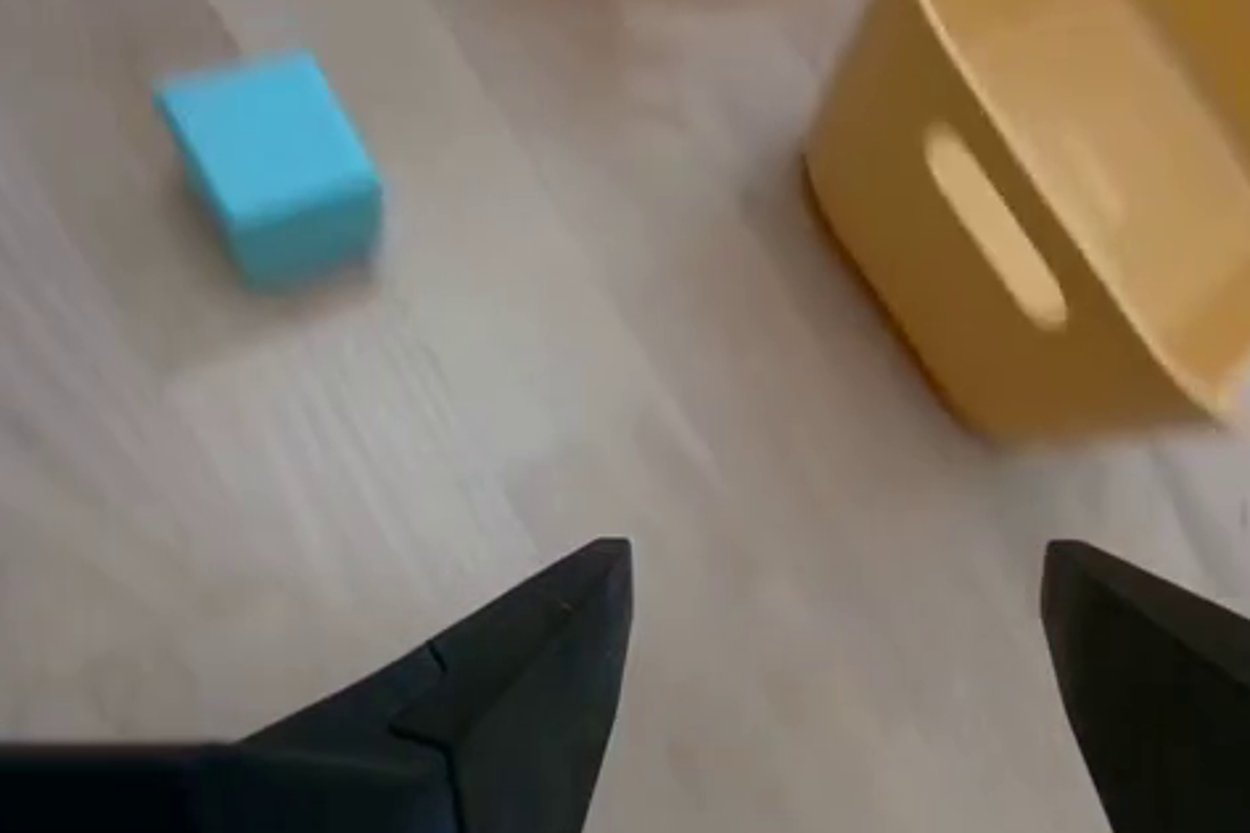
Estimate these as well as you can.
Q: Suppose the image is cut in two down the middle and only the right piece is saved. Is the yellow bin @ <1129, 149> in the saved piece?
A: yes
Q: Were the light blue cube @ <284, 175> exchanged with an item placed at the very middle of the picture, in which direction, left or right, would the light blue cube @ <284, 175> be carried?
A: right
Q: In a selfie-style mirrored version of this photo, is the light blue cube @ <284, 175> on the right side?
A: yes
